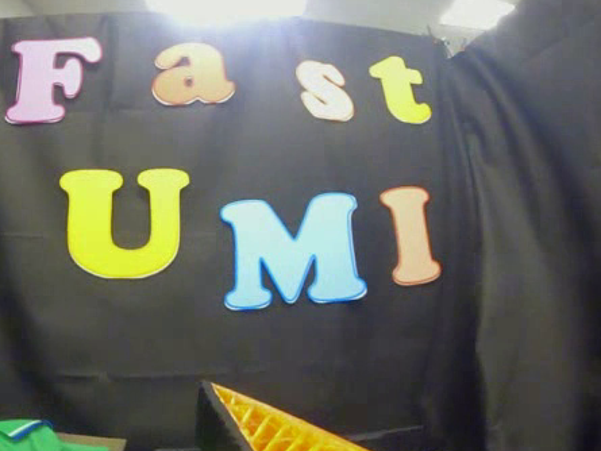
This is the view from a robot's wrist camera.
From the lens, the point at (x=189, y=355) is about 992 millimetres away.
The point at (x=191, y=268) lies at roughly 1049 millimetres from the camera.
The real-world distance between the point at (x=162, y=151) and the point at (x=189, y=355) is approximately 599 millimetres.
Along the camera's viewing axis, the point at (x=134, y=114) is 1098 millimetres out.
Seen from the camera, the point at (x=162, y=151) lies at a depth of 1100 millimetres.
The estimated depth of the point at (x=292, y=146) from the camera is 1205 millimetres.
